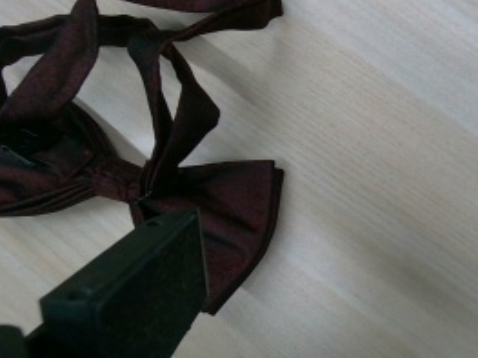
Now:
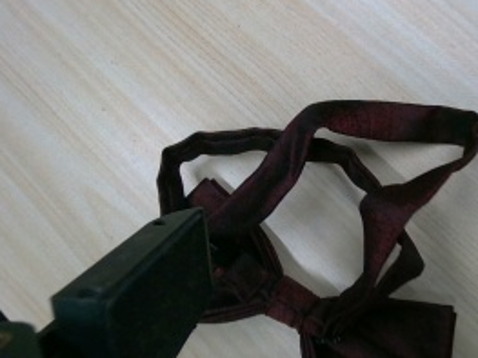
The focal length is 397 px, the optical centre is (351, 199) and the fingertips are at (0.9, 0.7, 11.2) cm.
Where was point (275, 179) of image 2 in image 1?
[73, 55]
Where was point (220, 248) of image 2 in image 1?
[40, 134]
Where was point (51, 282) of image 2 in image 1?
out of view
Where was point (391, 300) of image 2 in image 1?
[215, 163]
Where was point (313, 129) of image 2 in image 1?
out of view
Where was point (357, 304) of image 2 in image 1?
[160, 159]
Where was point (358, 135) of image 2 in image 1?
[154, 4]
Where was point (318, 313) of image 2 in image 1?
[138, 179]
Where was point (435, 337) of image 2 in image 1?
[258, 190]
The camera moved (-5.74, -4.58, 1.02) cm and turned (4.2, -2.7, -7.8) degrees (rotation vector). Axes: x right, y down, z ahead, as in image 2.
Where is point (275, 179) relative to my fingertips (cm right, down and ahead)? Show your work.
Same point in image 1: (73, 55)
Lens distortion: small
Without the rotation = (73, 55) rotated by (-4.2, 2.7, 7.8) degrees = (125, 58)
Parallax in x = 125 - 275 = -150 px
Pixels from centre = 125 - 351 = -226 px
Depth = (focal length * move right - pixels from centre * move ahead) / parallax = (397 * (-5.74) - (-226) * 1.02) / (-150) = (-2278.78 - (-230.52)) / (-150) = -2048.26 / (-150) = 13.7 cm
Right of the camera = (x - centre x) * depth / focal length = (275 - 351) * 13.7 / 397 = -2.6 cm
Down from the camera = (y - centre y) * depth / focal length = (179 - 199) * 13.7 / 397 = -0.7 cm
From the fingertips = (right, down, depth) - fingertips = (-2.6, -0.7, 13.7) - (0.9, 0.7, 11.2) = (-3.5, -1.4, 2.5) cm
Between the fingers? no
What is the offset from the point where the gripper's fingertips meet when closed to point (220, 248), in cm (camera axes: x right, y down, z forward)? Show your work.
Same point in image 1: (40, 134)
Lens distortion: small
Without the rotation = (40, 134) rotated by (-4.2, 2.7, 7.8) degrees = (82, 127)
Parallax in x = 82 - 220 = -138 px
Pixels from centre = 82 - 351 = -269 px
Depth = (focal length * move right - pixels from centre * move ahead) / parallax = (397 * (-5.74) - (-269) * 1.02) / (-138) = (-2278.78 - (-274.38)) / (-138) = -2004.4 / (-138) = 14.5 cm
Right of the camera = (x - centre x) * depth / focal length = (220 - 351) * 14.5 / 397 = -4.8 cm
Down from the camera = (y - centre y) * depth / focal length = (248 - 199) * 14.5 / 397 = 1.8 cm
From the fingertips = (right, down, depth) - fingertips = (-4.8, 1.8, 14.5) - (0.9, 0.7, 11.2) = (-5.7, 1.1, 3.3) cm
Between the fingers? no
